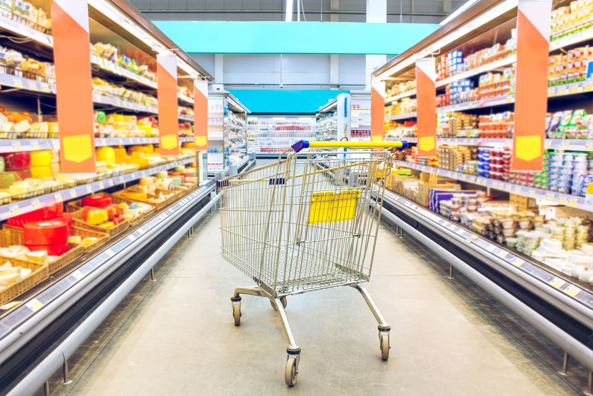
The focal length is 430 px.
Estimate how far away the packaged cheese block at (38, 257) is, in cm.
231.4
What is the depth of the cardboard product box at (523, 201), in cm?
343.4
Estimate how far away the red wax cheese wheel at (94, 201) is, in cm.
347.5
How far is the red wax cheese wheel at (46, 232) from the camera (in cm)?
250.8
